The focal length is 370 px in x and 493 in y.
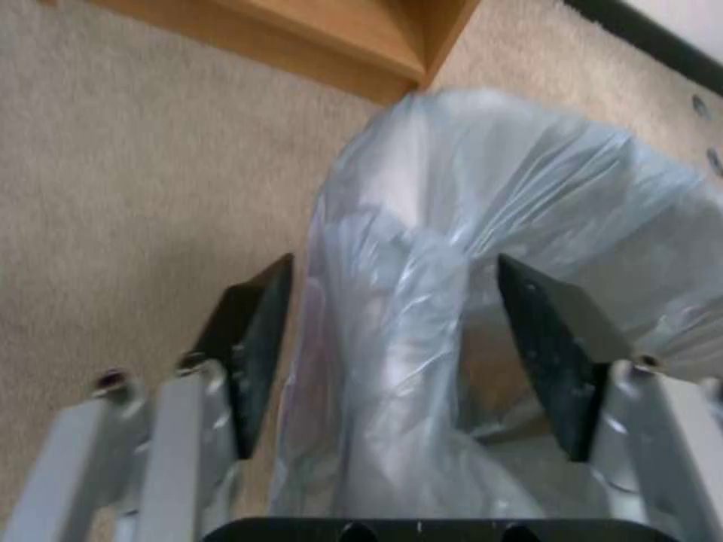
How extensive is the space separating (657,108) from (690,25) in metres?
0.156

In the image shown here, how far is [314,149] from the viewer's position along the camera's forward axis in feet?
1.369

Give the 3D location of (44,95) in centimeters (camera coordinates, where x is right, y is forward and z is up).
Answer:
(-27.8, 31.9, 11.5)

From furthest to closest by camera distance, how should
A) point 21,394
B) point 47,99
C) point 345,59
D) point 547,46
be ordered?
1. point 547,46
2. point 345,59
3. point 47,99
4. point 21,394

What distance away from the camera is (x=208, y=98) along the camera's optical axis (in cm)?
37.9

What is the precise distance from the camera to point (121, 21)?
1.187 ft

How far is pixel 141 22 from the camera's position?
0.370m

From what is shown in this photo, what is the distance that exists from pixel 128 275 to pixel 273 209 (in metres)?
0.138

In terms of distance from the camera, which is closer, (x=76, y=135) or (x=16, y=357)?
(x=16, y=357)

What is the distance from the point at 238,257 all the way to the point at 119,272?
98 mm

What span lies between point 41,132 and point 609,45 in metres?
1.000

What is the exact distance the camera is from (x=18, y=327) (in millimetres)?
272

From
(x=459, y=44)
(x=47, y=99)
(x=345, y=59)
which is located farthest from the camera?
(x=459, y=44)

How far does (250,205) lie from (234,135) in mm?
60

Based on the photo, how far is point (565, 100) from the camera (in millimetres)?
672

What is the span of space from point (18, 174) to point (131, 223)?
3.38 inches

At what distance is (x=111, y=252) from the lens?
309 mm

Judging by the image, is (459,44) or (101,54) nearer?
(101,54)

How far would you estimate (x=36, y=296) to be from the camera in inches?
11.08

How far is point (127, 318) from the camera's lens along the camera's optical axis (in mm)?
302

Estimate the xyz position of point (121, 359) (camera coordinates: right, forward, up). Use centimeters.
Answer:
(-19.2, 29.2, -5.3)

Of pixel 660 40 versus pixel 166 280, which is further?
pixel 660 40

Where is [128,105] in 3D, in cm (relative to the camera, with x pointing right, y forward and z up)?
(-22.0, 34.4, 11.7)
